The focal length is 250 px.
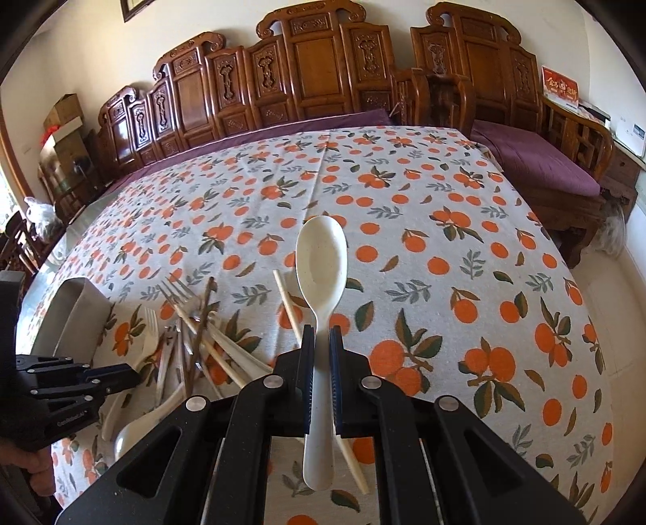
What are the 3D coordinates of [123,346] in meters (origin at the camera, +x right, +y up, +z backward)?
(-0.216, -0.081, -0.199)

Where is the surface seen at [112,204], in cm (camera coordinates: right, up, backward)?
(-64.7, 21.1, -54.4)

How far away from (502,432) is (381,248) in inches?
7.48

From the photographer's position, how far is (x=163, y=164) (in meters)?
1.08

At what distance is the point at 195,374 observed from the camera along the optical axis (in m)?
0.17

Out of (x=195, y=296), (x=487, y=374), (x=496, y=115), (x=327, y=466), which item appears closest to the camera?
(x=327, y=466)

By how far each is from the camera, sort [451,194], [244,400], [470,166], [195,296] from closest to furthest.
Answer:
1. [244,400]
2. [195,296]
3. [451,194]
4. [470,166]

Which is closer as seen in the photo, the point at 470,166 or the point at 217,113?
the point at 470,166

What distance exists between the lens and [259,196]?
33.6cm

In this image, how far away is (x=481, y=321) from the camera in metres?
0.16

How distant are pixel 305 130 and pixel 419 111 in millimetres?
510

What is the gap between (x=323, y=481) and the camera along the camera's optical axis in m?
0.08

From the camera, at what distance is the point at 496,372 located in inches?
5.28

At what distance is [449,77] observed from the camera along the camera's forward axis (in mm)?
466

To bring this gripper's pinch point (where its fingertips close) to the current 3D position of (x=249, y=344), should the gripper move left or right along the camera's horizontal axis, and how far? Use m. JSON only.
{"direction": "left", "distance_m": 0.058}

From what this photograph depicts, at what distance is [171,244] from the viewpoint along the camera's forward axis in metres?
0.30

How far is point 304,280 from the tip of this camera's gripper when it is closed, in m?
0.04

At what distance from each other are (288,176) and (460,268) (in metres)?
0.28

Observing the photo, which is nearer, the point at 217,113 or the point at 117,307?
the point at 117,307

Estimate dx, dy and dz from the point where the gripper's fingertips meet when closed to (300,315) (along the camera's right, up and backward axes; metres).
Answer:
(-0.018, 0.003, -0.067)

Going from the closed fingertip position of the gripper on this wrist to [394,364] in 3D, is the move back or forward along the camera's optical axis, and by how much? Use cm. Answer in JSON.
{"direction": "forward", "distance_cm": 2.8}

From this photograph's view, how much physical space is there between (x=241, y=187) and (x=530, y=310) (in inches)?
16.29

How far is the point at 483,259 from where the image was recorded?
20.1 cm

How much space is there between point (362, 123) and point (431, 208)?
0.75 meters

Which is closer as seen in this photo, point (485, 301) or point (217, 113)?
point (485, 301)

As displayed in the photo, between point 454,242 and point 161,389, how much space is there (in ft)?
1.00

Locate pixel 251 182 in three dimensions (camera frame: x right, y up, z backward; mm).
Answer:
(-113, 146, -374)
